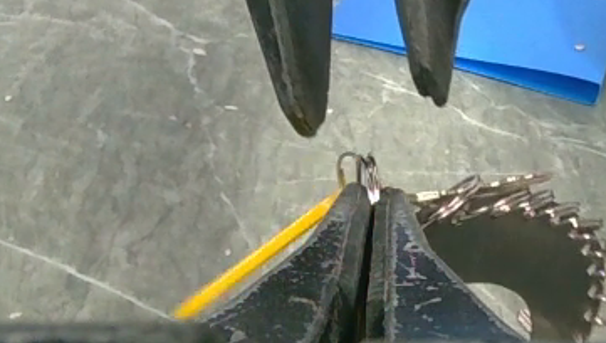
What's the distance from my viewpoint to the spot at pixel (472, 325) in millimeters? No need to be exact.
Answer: approximately 78 millimeters
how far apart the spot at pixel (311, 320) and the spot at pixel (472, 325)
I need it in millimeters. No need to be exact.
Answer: approximately 18 millimeters
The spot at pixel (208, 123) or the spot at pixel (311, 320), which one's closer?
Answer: the spot at pixel (311, 320)
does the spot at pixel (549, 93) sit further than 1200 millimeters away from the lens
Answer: nope
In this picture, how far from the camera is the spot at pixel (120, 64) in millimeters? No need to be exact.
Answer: approximately 553 millimeters
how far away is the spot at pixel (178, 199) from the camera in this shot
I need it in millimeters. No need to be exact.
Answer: approximately 447 millimeters
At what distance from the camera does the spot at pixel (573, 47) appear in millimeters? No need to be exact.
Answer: approximately 509 millimeters
